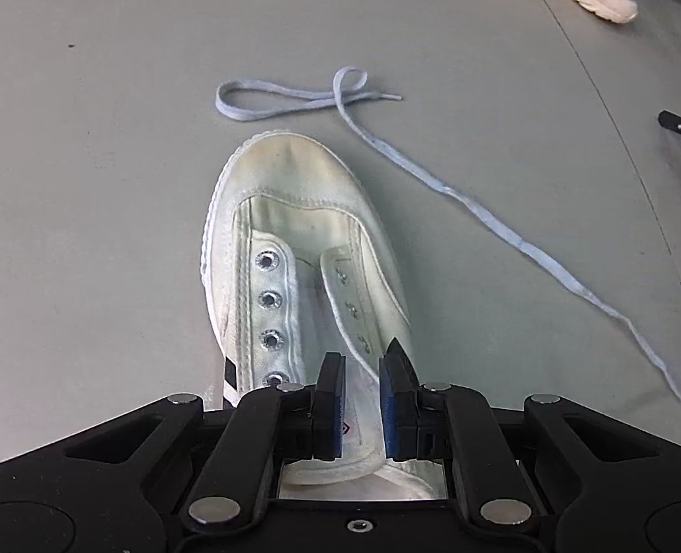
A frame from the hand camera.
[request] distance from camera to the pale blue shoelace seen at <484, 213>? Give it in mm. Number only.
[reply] 312
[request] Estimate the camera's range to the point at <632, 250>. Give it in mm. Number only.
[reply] 353
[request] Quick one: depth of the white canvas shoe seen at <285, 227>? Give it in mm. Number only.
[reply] 228
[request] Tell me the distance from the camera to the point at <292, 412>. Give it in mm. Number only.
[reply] 114
